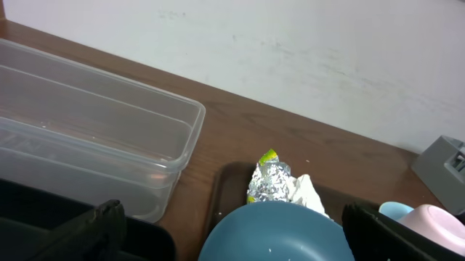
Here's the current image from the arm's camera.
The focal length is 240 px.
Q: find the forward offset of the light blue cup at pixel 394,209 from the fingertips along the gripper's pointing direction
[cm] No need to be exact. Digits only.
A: 18
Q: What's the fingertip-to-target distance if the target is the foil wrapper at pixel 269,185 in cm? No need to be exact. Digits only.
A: 23
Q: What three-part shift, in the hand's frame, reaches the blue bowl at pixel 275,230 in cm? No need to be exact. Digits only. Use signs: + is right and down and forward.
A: [+5, +15, +12]
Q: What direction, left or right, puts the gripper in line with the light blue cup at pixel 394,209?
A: right
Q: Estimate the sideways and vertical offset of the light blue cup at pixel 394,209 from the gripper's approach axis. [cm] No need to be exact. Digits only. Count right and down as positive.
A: [+23, +18]
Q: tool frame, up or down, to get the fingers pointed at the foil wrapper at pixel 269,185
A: down
